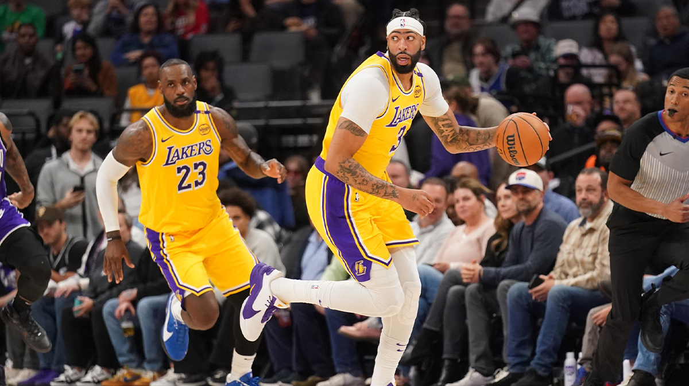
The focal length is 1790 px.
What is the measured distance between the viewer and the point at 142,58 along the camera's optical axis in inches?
900

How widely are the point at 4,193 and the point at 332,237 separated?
3079 millimetres

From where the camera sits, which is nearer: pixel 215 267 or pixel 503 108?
pixel 215 267

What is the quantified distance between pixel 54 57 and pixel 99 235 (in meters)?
8.45

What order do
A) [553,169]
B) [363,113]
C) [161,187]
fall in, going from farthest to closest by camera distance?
[553,169] > [161,187] > [363,113]

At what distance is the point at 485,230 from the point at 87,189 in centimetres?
537

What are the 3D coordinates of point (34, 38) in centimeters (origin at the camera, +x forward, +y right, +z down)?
(2439, -421, -210)

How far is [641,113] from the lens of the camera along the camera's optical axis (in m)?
18.2

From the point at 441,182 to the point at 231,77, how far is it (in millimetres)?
7539

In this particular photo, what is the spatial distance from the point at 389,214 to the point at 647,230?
180cm

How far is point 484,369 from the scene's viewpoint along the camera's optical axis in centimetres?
1435

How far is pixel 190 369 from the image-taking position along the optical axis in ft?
53.9

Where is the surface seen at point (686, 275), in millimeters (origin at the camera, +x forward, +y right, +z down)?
(11578, 2210, 530)

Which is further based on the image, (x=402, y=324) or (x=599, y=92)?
(x=599, y=92)

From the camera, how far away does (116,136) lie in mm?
22125

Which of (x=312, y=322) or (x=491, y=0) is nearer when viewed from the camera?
(x=312, y=322)

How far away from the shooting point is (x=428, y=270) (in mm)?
15703

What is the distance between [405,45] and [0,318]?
582 cm

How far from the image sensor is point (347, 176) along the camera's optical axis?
10.6 metres

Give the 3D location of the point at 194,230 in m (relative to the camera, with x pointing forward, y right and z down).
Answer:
(12.84, -1.07, 0.27)

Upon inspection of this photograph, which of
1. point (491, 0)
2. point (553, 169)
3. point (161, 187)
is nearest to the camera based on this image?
point (161, 187)

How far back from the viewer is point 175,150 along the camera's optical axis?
41.3 feet

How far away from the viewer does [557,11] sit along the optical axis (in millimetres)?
23672
